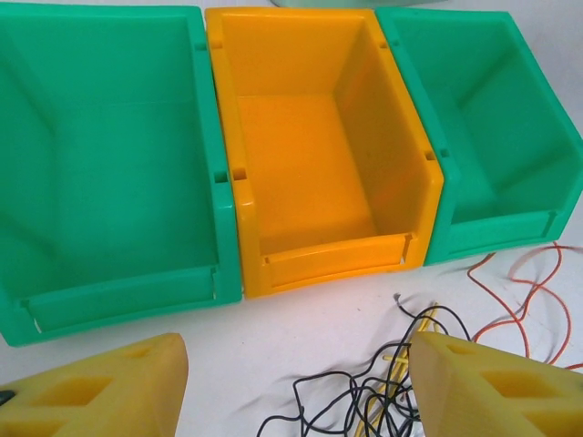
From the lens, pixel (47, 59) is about 218 millimeters away.
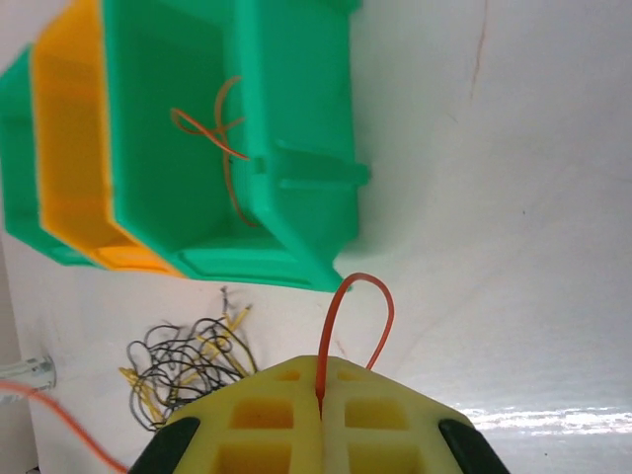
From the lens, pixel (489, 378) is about 170 millimeters away.
